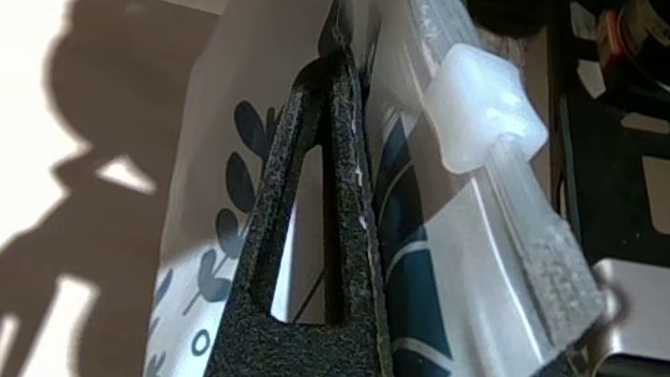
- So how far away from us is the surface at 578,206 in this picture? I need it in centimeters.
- approximately 46.2 centimeters
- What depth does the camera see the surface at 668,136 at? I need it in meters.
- approximately 0.506 meters
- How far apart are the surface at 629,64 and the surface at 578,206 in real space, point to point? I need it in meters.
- approximately 0.104 meters
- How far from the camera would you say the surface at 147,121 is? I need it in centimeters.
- approximately 30.7 centimeters
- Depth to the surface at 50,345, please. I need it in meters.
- approximately 0.257 meters
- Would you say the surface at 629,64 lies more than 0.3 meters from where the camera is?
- yes
